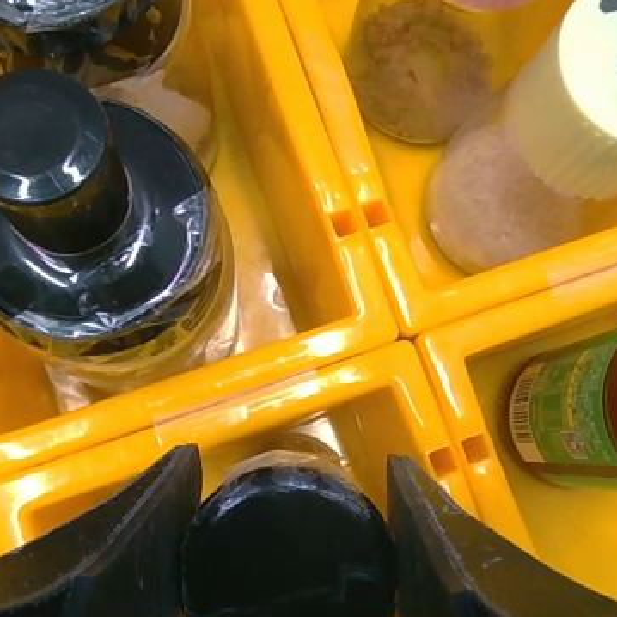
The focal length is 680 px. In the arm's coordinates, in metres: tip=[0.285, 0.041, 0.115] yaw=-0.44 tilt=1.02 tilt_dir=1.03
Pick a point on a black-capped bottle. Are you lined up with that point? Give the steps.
Black-capped bottle: at (91, 241)
Where the gripper would land, going straight down: (297, 467)
Gap right in the image ≈ -0.044 m
Gap up in the image ≈ 0.042 m
Image right, in the arm's axes = (cos(yaw), sin(yaw)) = (cos(-0.44), sin(-0.44)) = (0.905, -0.426)
Image up, in the arm's axes = (-sin(yaw), cos(yaw)) = (0.426, 0.905)
Move = gap right × image right + gap up × image up = -0.044 × (0.905, -0.426) + 0.042 × (0.426, 0.905) = (-0.022, 0.057) m
New position = tip + move = (0.285, 0.041) + (-0.022, 0.057) = (0.263, 0.098) m
Distance to move = √((-0.022)² + 0.057²) = 0.061 m
Lined up (within 0.02 m)? 0.061 ≥ 0.02, so no
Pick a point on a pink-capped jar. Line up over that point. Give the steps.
Pink-capped jar: at (432, 55)
Where the gripper would land, going straight down: (297, 467)
Gap right in the image ≈ 0.049 m
Gap up in the image ≈ 0.139 m
Image right, in the arm's axes = (cos(yaw), sin(yaw)) = (cos(-0.44), sin(-0.44)) = (0.905, -0.426)
Image up, in the arm's axes = (-sin(yaw), cos(yaw)) = (0.426, 0.905)
Move = gap right × image right + gap up × image up = 0.049 × (0.905, -0.426) + 0.139 × (0.426, 0.905) = (0.104, 0.105) m
New position = tip + move = (0.285, 0.041) + (0.104, 0.105) = (0.389, 0.146) m
Distance to move = √(0.104² + 0.105²) = 0.148 m
Lined up already (within 0.02 m)? 0.148 ≥ 0.02, so no
